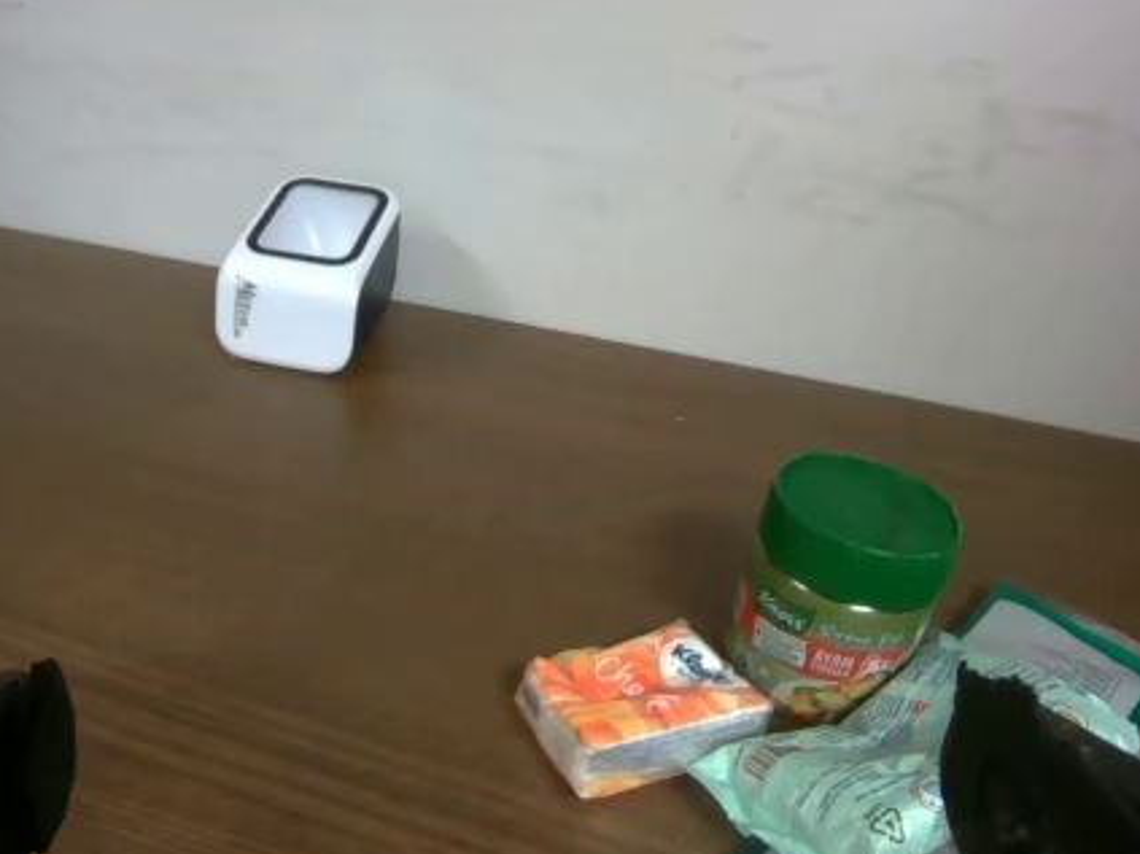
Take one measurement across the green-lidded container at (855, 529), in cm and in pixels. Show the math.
Actual span ≈ 6.1 cm
Opposite edges: (753, 564), (927, 622)
Span in the image = √((927 − 753)² + (622 − 564)²) = 183 px
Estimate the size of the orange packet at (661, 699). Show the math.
Actual span ≈ 7.5 cm
Opposite edges: (537, 737), (741, 676)
Span in the image = √((741 − 537)² + (737 − 676)²) = 213 px
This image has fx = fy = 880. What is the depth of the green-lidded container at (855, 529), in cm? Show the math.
Depth = focal length × actual span ÷ span in the image = 880 × 6.1 ÷ 183 = 29.3 cm
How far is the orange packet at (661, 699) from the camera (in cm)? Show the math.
Depth = focal length × actual span ÷ span in the image = 880 × 7.5 ÷ 213 = 31.0 cm
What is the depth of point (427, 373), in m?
0.556
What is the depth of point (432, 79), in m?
0.573
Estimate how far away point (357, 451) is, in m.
0.467
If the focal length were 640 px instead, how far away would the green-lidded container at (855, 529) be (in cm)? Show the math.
Depth = focal length × actual span ÷ span in the image = 640 × 6.1 ÷ 183 = 21.3 cm
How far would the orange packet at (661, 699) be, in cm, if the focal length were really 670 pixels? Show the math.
Depth = focal length × actual span ÷ span in the image = 670 × 7.5 ÷ 213 = 23.6 cm
